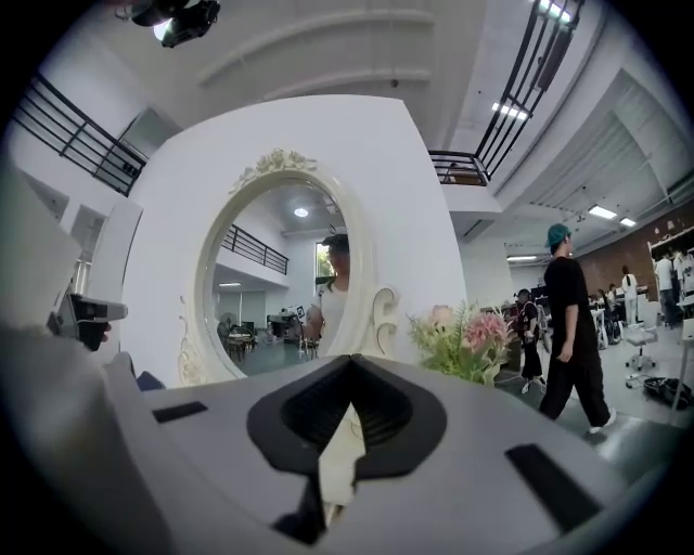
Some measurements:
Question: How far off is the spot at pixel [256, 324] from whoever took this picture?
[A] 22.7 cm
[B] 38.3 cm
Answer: B

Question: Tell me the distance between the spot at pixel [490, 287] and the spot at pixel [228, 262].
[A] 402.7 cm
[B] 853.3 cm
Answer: A

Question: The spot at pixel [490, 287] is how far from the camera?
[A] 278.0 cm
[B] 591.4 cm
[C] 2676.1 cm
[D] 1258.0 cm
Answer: A

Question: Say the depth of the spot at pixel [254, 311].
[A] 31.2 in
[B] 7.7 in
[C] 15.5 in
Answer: C

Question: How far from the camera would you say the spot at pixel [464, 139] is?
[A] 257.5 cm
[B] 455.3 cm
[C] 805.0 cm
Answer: A

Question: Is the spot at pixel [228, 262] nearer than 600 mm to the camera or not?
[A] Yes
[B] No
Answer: A

